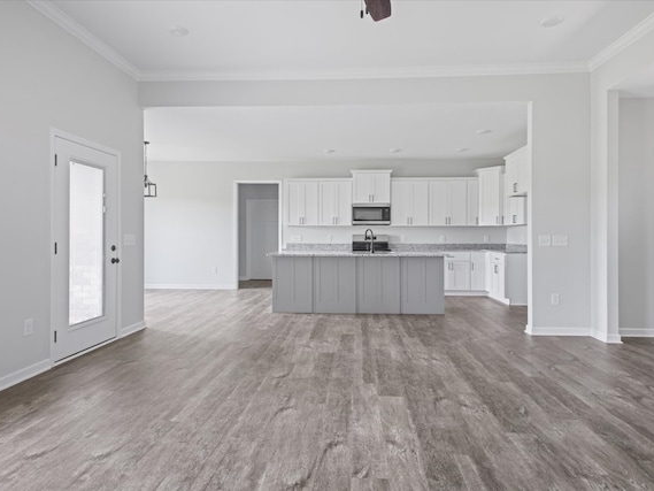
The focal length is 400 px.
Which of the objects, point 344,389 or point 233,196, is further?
point 233,196

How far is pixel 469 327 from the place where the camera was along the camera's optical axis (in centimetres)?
495

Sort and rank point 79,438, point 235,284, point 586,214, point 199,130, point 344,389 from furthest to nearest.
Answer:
1. point 235,284
2. point 199,130
3. point 586,214
4. point 344,389
5. point 79,438

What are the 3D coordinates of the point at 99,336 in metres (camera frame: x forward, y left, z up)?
(4.06, 2.27, -0.91)

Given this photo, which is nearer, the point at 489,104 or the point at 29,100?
the point at 29,100

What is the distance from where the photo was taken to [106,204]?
4158 mm

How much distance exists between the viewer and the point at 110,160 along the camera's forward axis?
13.8 ft

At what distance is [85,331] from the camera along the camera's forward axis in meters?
3.86

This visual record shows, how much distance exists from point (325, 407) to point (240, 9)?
3.19 m

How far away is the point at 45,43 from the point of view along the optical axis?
132 inches

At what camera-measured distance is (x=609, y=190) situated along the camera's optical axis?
408cm

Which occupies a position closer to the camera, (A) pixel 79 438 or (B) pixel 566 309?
(A) pixel 79 438

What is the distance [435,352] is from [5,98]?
13.3 feet

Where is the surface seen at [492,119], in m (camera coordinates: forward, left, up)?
(5.26, -2.19, 1.67)

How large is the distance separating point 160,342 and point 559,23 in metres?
4.88

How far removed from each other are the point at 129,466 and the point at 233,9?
11.0 ft

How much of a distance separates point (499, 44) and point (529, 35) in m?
0.27

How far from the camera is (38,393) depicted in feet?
9.30

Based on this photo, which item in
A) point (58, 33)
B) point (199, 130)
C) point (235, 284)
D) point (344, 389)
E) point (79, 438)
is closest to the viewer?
point (79, 438)

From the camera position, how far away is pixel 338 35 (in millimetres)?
3753

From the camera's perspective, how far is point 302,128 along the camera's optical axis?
5.85 meters

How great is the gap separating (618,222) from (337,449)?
4108 millimetres

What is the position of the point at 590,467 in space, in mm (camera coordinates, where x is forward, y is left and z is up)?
(1864, -1238, -1043)
